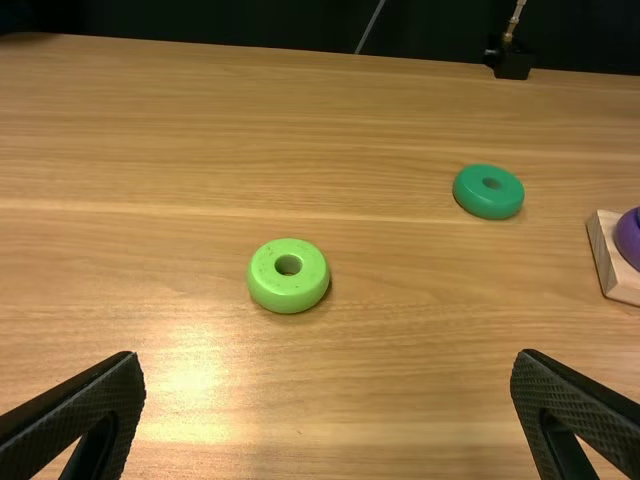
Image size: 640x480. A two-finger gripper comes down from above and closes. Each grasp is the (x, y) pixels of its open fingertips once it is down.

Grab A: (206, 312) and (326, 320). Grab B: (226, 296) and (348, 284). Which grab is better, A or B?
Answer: B

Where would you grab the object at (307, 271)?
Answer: [[232, 281], [343, 283]]

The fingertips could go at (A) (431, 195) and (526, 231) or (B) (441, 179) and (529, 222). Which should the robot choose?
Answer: B

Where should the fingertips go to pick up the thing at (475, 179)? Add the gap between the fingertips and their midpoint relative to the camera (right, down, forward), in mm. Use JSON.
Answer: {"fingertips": [[441, 180], [532, 214]], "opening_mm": 79, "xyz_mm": [139, -35, 335]}

